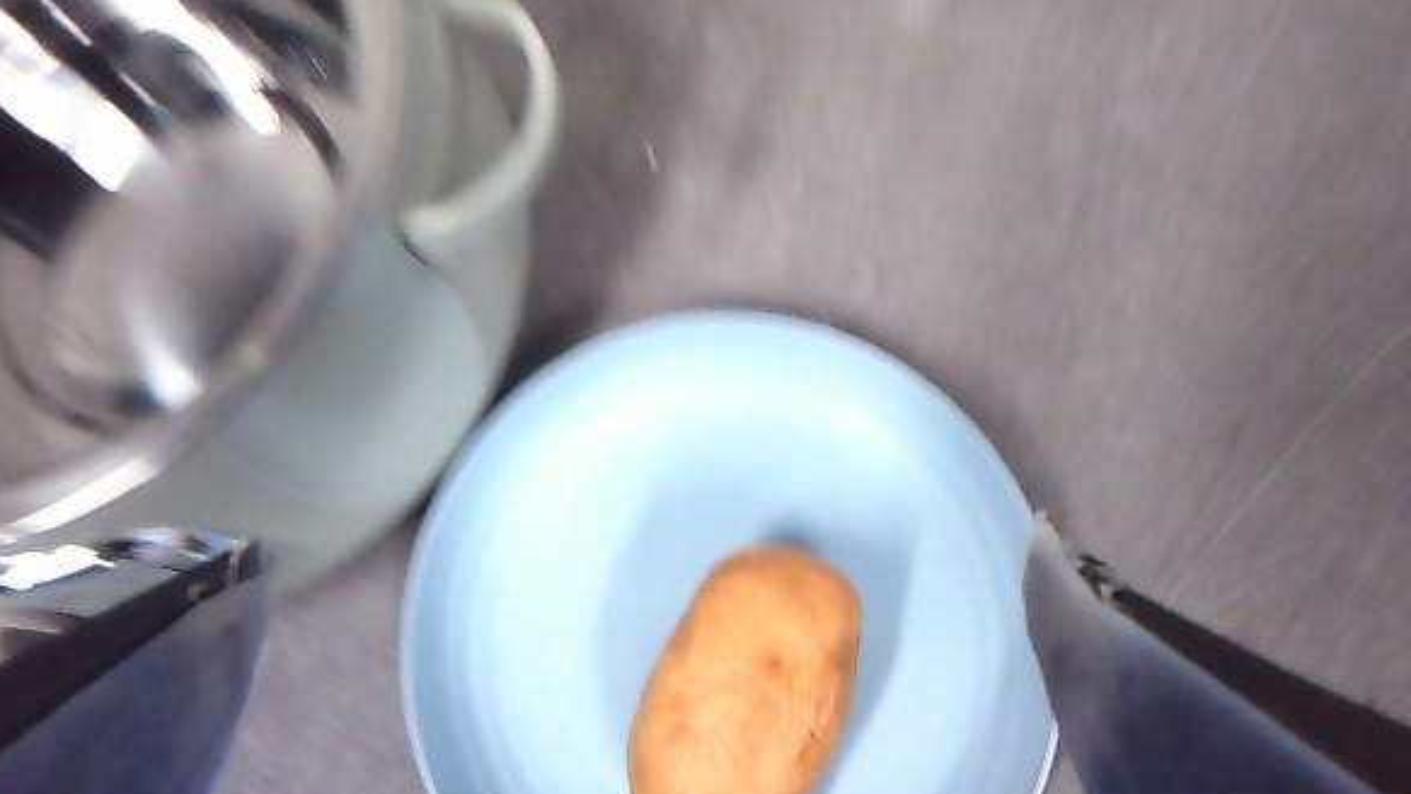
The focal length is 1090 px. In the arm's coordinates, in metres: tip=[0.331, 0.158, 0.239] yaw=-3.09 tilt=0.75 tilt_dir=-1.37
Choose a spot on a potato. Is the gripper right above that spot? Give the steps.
Potato: at (746, 705)
Spot straight below the gripper: (734, 687)
Gap right in the picture ≈ 0.004 m
Gap up in the picture ≈ -0.004 m
Picture right, in the arm's axes = (cos(yaw), sin(yaw)) = (cos(-3.09), sin(-3.09)) = (-0.999, -0.052)
Picture up, in the arm's axes = (-sin(yaw), cos(yaw)) = (0.052, -0.999)
Move = gap right · picture right + gap up · picture up = 0.004 · (-0.999, -0.052) + (-0.004) · (0.052, -0.999) = (-0.004, 0.004) m
New position = tip + move = (0.331, 0.158) + (-0.004, 0.004) = (0.327, 0.162) m
Distance to move = √((-0.004)² + 0.004²) = 0.006 m
Lined up (within 0.02 m)? 0.006 < 0.02, so yes
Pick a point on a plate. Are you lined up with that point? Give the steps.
Plate: at (591, 514)
Spot straight below the gripper: (734, 687)
Gap right in the picture ≈ -0.050 m
Gap up in the picture ≈ 0.061 m
Picture right, in the arm's axes = (cos(yaw), sin(yaw)) = (cos(-3.09), sin(-3.09)) = (-0.999, -0.052)
Picture up, in the arm's axes = (-sin(yaw), cos(yaw)) = (0.052, -0.999)
Move = gap right · picture right + gap up · picture up = -0.050 · (-0.999, -0.052) + 0.061 · (0.052, -0.999) = (0.053, -0.058) m
New position = tip + move = (0.331, 0.158) + (0.053, -0.058) = (0.384, 0.100) m
Distance to move = √(0.053² + (-0.058)²) = 0.079 m
Lined up (within 0.02 m)? 0.079 ≥ 0.02, so no
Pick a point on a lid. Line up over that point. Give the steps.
Lid: at (83, 175)
Spot straight below the gripper: (734, 687)
Gap right in the picture ≈ -0.234 m
Gap up in the picture ≈ 0.179 m
Picture right, in the arm's axes = (cos(yaw), sin(yaw)) = (cos(-3.09), sin(-3.09)) = (-0.999, -0.052)
Picture up, in the arm's axes = (-sin(yaw), cos(yaw)) = (0.052, -0.999)
Move = gap right · picture right + gap up · picture up = -0.234 · (-0.999, -0.052) + 0.179 · (0.052, -0.999) = (0.243, -0.167) m
New position = tip + move = (0.331, 0.158) + (0.243, -0.167) = (0.574, -0.009) m
Distance to move = √(0.243² + (-0.167)²) = 0.295 m
Lined up before the move (within 0.02 m)? 0.295 ≥ 0.02, so no
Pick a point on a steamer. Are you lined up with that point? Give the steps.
Steamer: at (407, 393)
Spot straight below the gripper: (734, 687)
Gap right in the picture ≈ -0.092 m
Gap up in the picture ≈ 0.081 m
Picture right, in the arm's axes = (cos(yaw), sin(yaw)) = (cos(-3.09), sin(-3.09)) = (-0.999, -0.052)
Picture up, in the arm's axes = (-sin(yaw), cos(yaw)) = (0.052, -0.999)
Move = gap right · picture right + gap up · picture up = -0.092 · (-0.999, -0.052) + 0.081 · (0.052, -0.999) = (0.096, -0.076) m
New position = tip + move = (0.331, 0.158) + (0.096, -0.076) = (0.427, 0.082) m
Distance to move = √(0.096² + (-0.076)²) = 0.122 m
Lined up (within 0.02 m)? 0.122 ≥ 0.02, so no
